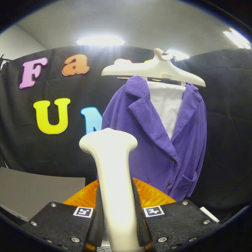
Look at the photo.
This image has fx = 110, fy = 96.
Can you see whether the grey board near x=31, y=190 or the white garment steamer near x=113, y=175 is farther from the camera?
the grey board
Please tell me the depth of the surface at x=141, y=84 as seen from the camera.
28.5 cm
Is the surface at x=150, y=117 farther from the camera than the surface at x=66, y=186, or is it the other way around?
the surface at x=66, y=186
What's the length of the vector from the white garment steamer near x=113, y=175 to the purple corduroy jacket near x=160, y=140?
21.0 cm
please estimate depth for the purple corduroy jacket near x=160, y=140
29.6 cm
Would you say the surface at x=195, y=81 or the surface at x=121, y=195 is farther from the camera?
the surface at x=195, y=81
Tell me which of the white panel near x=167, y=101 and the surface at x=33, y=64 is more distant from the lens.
the surface at x=33, y=64
